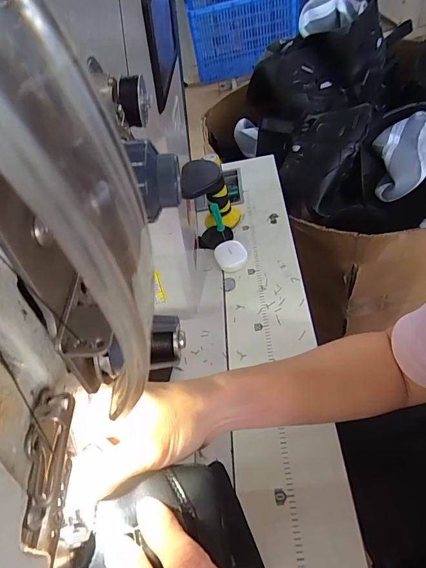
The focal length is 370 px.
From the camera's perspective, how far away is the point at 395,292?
2.432 feet

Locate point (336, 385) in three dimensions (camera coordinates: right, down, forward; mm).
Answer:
(110, 90, 327)

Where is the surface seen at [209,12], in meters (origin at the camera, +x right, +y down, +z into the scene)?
(-0.021, -1.609, 2.181)

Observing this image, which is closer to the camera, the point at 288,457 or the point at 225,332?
the point at 288,457

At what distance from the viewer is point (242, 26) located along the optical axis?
225.8cm

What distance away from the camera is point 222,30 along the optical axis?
2280 mm

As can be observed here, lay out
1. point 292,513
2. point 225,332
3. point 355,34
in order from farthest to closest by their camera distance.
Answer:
point 355,34 > point 225,332 > point 292,513

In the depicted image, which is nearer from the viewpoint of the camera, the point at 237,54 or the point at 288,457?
the point at 288,457

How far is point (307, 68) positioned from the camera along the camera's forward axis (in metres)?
0.834

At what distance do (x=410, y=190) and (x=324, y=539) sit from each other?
2.182 ft

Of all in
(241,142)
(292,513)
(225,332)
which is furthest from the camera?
(241,142)

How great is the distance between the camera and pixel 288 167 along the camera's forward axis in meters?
0.761

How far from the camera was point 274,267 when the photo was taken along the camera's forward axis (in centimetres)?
55.3

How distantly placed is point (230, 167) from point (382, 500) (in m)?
0.607

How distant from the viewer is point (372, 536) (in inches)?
18.57

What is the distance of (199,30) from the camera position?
2.260 metres

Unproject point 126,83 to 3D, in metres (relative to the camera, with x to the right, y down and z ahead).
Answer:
(-0.037, -0.086, 0.159)

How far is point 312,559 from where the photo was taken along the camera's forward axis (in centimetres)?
33.2

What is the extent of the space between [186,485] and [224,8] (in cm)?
260.6

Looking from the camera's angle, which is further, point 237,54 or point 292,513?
point 237,54

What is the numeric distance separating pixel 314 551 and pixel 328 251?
1.540ft

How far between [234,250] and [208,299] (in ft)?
0.296

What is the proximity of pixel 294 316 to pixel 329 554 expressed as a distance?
25.7cm
